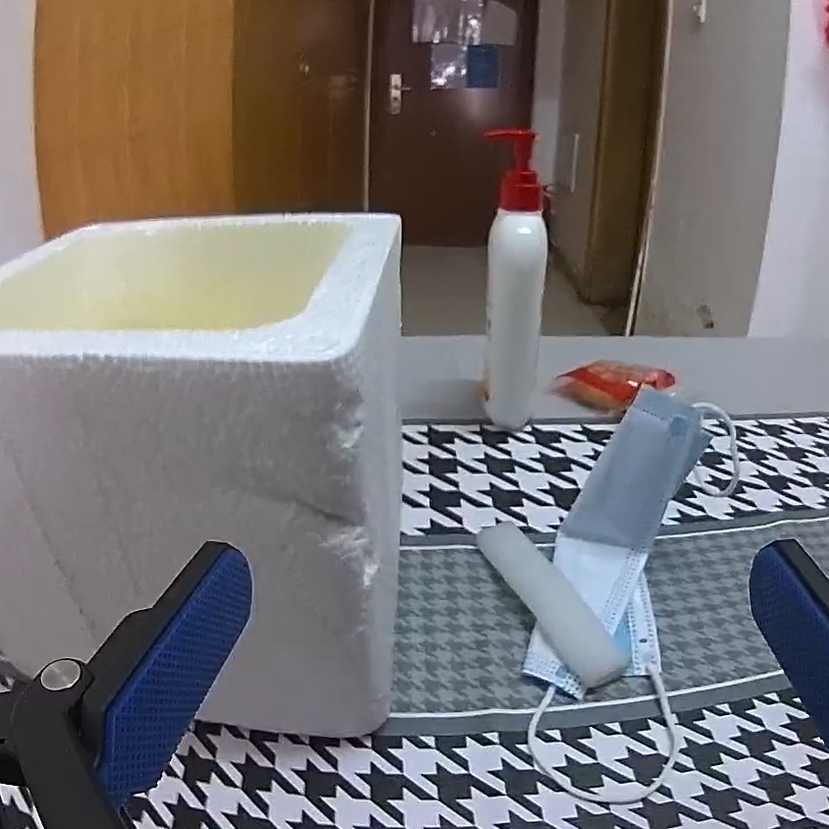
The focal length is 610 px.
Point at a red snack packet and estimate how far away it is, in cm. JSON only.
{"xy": [613, 385], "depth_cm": 44.8}
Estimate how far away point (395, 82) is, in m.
3.48
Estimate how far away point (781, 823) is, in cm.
16.0
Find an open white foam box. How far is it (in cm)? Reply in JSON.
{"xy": [151, 462], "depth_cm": 13.7}
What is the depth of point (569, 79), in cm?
331.1
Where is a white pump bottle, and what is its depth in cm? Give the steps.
Location: (517, 295)
Edges: (514, 428), (519, 129)
Size in the image = sqrt((519 - 514)**2 + (428 - 129)**2) = 299 px
True size ~ 20.1 cm
Distance from the camera = focal length * true size / size in the image = 610 * 20.1 / 299 = 41.0 cm
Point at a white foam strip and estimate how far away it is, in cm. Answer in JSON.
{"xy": [559, 609], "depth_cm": 25.1}
